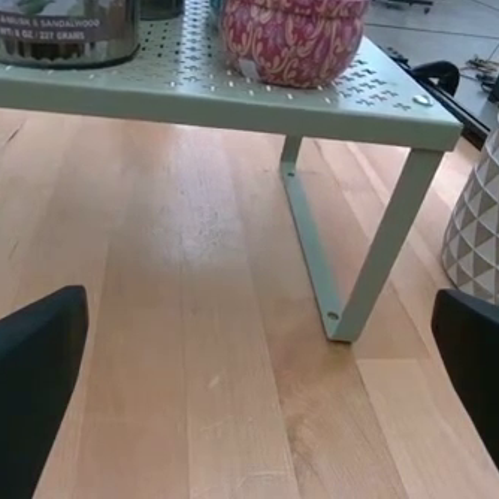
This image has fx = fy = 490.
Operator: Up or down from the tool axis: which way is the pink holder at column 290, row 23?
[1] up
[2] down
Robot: 1
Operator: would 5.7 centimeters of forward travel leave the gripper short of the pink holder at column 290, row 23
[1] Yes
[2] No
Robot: 1
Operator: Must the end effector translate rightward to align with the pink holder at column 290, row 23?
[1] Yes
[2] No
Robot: 1
